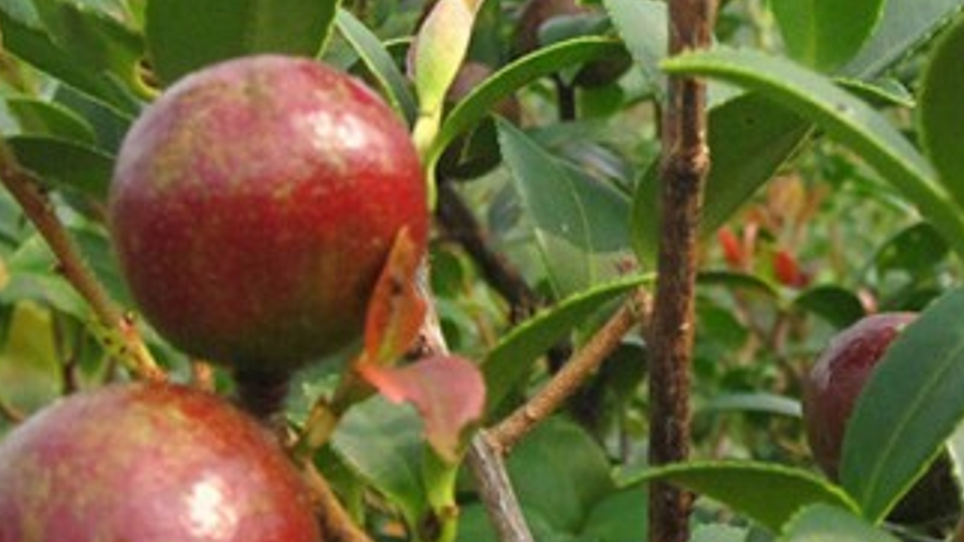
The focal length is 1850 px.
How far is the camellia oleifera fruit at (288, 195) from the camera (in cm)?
20.7
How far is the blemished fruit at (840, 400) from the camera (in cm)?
30.5
